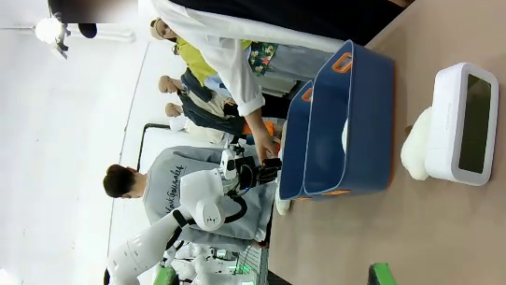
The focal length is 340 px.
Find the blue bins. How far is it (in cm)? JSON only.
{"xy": [327, 135], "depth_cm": 73.7}
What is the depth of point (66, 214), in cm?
418.6
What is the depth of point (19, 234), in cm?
383.9
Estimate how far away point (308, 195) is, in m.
0.700
